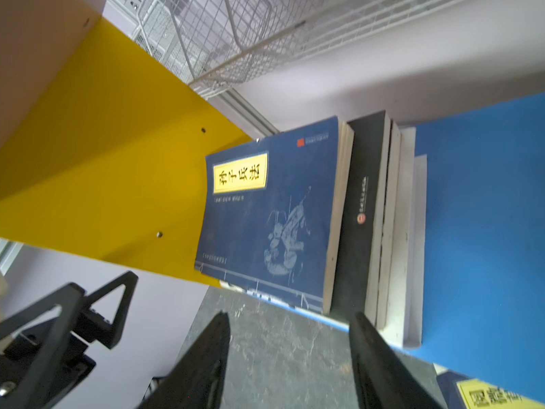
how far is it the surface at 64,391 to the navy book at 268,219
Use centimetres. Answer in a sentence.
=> The distance of the surface at 64,391 from the navy book at 268,219 is about 22.8cm.
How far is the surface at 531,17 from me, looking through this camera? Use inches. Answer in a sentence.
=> The surface at 531,17 sits 8.0in from the camera.
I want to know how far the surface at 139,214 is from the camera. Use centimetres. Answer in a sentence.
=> The estimated depth of the surface at 139,214 from the camera is 24.7cm.
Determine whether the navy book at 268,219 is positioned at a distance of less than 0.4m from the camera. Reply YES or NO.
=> YES
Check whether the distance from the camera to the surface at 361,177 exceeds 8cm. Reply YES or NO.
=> YES
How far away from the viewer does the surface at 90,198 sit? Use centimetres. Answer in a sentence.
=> In camera coordinates, the surface at 90,198 has a depth of 22.1cm.
